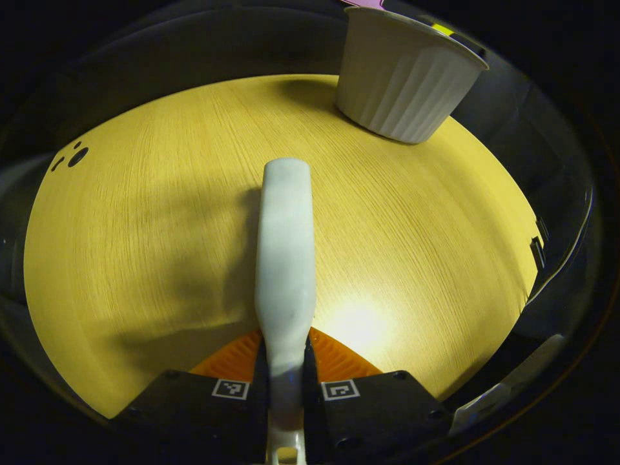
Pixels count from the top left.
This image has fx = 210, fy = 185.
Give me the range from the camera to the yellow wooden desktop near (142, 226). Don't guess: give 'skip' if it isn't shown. 14cm
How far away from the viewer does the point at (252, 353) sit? 9cm
